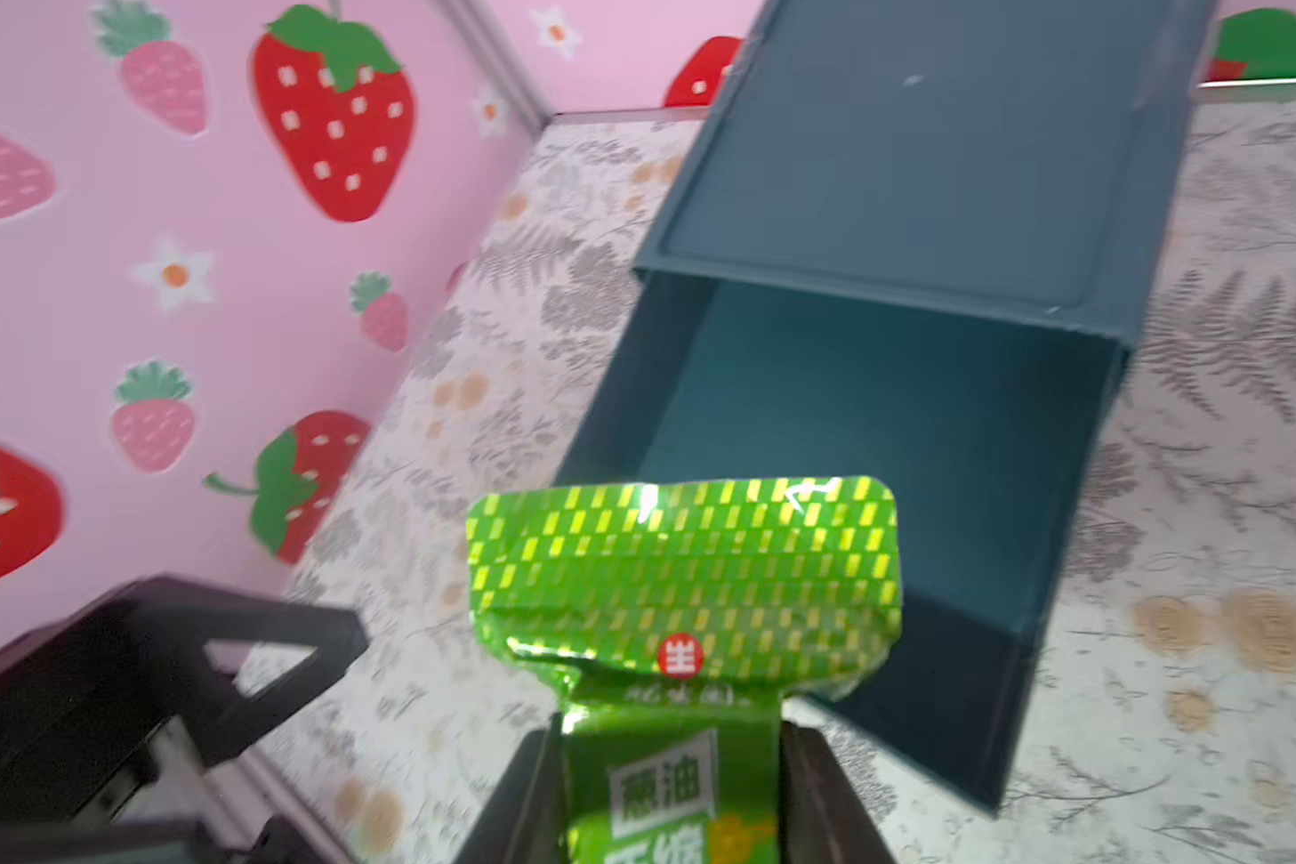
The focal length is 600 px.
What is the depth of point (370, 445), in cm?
66.0
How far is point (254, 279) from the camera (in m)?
0.60
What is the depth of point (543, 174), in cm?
74.1
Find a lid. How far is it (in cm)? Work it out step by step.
Pixel: (937, 155)
Endpoints: (740, 55), (1186, 124)
Size in the image = √((1186 − 740)² + (124 − 55)²) = 451 px
True size ≈ 18.3 cm
Depth = focal length × true size ÷ size in the image = 600 × 18.3 ÷ 451 = 24.3 cm
